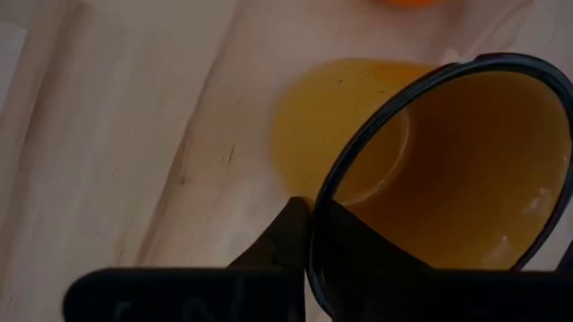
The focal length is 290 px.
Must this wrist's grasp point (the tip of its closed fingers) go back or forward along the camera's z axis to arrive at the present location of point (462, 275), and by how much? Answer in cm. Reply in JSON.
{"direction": "back", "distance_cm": 7.4}

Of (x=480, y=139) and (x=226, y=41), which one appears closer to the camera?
(x=480, y=139)

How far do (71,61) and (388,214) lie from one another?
0.647 ft

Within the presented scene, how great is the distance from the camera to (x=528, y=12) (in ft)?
0.668

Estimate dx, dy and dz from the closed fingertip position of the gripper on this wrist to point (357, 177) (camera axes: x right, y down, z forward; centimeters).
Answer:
(3.3, -1.1, 7.1)

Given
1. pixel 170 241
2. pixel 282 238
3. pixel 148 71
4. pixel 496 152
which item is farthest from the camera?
pixel 170 241

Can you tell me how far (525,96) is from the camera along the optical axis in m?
0.114

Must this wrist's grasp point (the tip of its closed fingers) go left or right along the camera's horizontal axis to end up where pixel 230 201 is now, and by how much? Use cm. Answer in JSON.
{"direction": "left", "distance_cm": 4.8}

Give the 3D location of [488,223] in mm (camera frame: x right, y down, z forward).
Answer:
(97, 29, 140)

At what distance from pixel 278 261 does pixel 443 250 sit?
11.5 cm

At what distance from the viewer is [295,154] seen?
18.8 centimetres

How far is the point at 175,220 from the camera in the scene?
0.609ft

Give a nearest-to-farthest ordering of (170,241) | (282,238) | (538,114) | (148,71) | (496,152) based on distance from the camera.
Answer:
(282,238), (538,114), (496,152), (148,71), (170,241)

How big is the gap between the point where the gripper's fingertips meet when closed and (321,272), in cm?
2.3

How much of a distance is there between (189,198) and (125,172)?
0.040 meters

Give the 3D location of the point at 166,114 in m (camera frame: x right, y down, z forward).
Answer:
(-0.072, -0.030, 0.173)

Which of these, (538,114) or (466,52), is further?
(466,52)

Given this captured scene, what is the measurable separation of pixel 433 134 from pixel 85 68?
19.9 cm

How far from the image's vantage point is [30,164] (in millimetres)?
164

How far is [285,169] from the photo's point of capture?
191 mm

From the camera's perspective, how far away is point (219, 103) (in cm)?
17.7

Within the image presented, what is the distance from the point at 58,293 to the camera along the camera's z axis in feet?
0.592

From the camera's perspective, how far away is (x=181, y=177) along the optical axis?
181mm

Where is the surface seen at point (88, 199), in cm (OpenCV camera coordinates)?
(-12.1, 2.1, 17.3)

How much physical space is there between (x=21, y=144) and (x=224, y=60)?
123 mm

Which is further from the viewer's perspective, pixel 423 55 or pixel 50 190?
pixel 423 55

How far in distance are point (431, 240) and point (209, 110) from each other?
0.472ft
